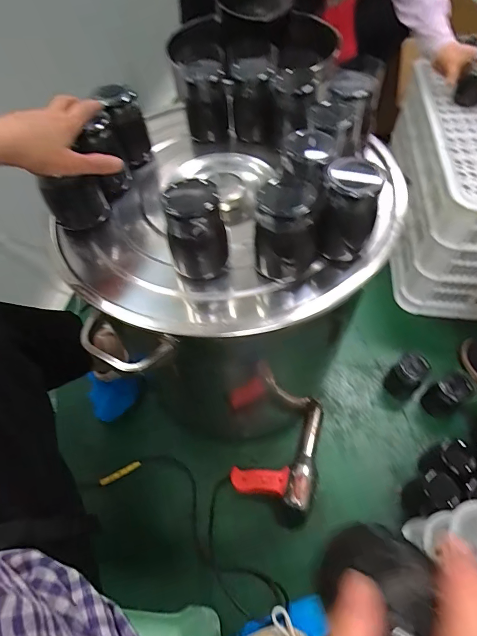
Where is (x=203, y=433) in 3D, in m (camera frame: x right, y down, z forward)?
(-0.075, 0.251, 0.800)

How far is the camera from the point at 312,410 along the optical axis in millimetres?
744

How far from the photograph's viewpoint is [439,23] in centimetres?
87.7

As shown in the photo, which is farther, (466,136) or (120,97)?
(466,136)

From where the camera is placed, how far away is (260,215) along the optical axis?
35.1cm

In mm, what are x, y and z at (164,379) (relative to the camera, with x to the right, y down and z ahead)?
(-155, 129, 767)

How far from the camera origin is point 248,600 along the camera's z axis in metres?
0.588

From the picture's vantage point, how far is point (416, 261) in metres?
0.847

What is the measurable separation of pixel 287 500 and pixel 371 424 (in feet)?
0.816

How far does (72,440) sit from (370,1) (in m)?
1.469

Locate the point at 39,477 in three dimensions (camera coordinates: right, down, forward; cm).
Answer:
(-21.7, 17.4, 40.1)

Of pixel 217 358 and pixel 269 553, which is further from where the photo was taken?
pixel 217 358

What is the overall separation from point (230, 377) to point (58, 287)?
519mm

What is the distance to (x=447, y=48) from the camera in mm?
874

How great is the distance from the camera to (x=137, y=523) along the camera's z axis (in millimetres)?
664

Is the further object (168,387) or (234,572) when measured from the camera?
(168,387)

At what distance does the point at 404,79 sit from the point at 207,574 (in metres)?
1.462

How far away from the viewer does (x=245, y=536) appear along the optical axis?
0.644 meters

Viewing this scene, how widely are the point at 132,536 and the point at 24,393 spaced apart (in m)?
0.397

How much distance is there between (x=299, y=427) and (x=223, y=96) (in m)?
0.594

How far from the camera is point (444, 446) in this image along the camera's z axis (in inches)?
26.33

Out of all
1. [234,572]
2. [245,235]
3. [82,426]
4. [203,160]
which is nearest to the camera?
[245,235]

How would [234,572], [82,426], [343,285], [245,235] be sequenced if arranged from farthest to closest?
[82,426] → [234,572] → [245,235] → [343,285]
